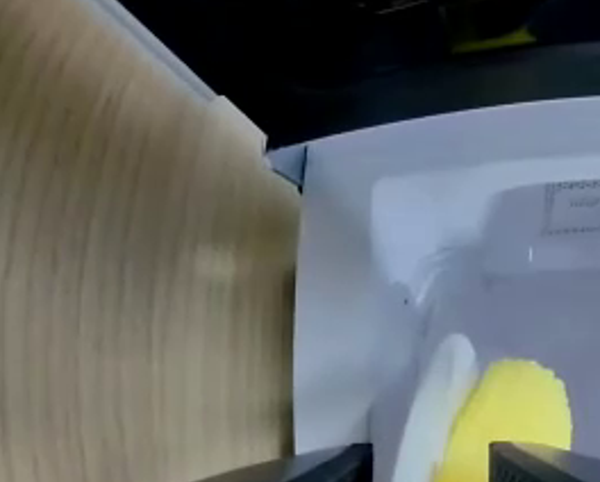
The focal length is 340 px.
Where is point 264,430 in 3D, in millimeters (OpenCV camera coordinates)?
(-15, 64, 112)

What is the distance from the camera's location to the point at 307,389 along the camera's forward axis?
112 mm

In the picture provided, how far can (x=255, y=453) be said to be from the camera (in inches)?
4.25

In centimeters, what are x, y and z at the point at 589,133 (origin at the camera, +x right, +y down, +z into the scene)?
(7.6, -3.3, 7.0)

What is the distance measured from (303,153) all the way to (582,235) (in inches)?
9.08

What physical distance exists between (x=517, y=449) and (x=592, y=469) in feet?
0.075

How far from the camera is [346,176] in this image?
118 millimetres

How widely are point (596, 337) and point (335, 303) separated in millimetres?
277

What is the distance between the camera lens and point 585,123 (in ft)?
0.226

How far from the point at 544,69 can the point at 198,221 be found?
0.329 feet

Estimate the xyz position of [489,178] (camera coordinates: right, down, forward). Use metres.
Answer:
(0.059, -0.022, 0.098)

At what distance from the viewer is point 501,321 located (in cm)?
27.7

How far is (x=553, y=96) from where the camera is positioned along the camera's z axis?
0.225 ft

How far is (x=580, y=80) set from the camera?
62mm

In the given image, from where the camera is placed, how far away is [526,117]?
7.7 cm

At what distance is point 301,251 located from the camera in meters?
0.122
